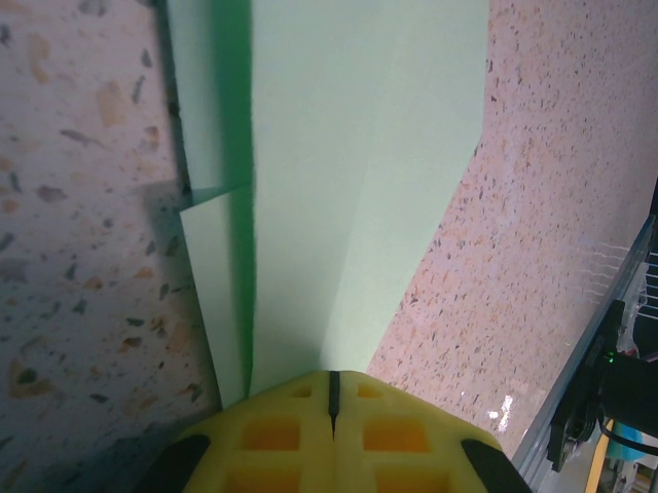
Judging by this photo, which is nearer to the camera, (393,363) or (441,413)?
(441,413)

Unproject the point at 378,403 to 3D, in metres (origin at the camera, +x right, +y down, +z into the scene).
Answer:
(0.009, 0.029, 0.074)

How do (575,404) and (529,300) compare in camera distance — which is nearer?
(529,300)

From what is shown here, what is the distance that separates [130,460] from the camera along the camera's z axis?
63mm

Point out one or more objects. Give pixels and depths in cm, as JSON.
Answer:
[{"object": "table", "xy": [535, 205], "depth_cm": 17.8}]

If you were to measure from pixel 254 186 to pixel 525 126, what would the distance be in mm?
126

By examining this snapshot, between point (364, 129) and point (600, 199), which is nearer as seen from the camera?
point (364, 129)

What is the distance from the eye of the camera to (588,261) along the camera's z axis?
0.291 metres

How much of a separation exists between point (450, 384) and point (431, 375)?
2.0 cm

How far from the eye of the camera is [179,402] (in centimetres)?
6.8

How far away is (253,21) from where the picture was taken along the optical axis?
0.198 feet

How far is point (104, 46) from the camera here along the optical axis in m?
0.049

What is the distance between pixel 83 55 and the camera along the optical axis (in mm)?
48

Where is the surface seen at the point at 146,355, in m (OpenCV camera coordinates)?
(-0.028, 0.017, 0.062)

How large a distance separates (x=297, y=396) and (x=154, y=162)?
49 mm

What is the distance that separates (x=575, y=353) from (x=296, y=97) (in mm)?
358

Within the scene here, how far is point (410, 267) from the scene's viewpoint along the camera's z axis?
0.367 feet

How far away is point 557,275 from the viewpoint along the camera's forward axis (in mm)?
235
